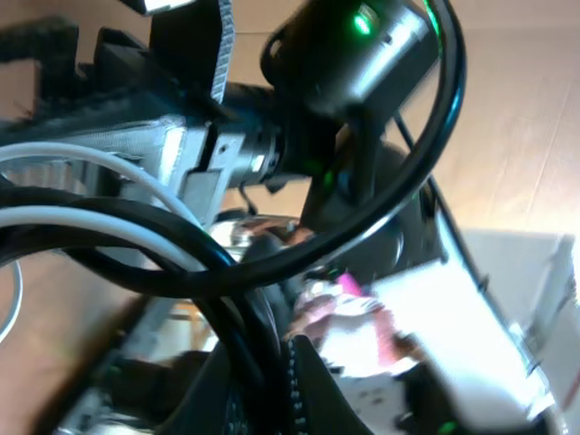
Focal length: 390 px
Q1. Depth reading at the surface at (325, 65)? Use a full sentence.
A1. Looking through the camera, the surface at (325, 65) is about 7.2 inches away.

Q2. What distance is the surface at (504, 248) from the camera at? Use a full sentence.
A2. The distance between the lens and the surface at (504, 248) is 120.0 inches.

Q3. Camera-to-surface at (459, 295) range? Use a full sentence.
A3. From where the picture was taken, the surface at (459, 295) is about 10.2 inches away.

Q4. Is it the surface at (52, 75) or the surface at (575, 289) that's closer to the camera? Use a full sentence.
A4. Looking at the surface at (52, 75) and the surface at (575, 289), what sits nearer the lens is the surface at (52, 75).

